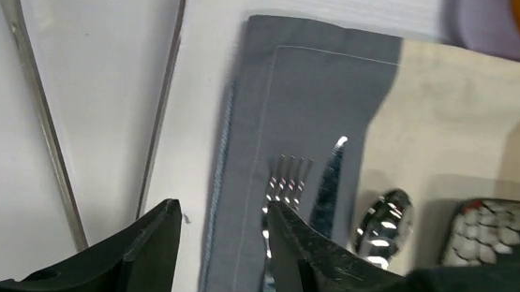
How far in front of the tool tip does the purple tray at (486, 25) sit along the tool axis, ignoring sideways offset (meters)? 0.167 meters.
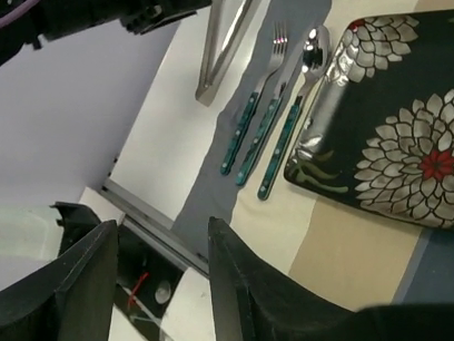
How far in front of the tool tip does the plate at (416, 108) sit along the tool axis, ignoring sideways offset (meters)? 0.214 meters.
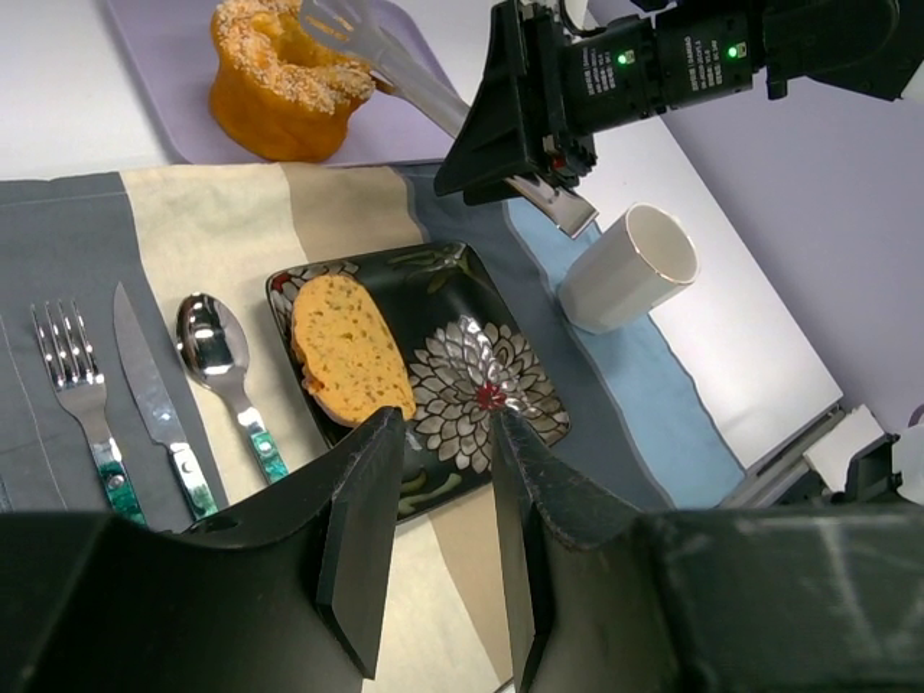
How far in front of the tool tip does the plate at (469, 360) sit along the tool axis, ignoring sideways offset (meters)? 0.200 meters.
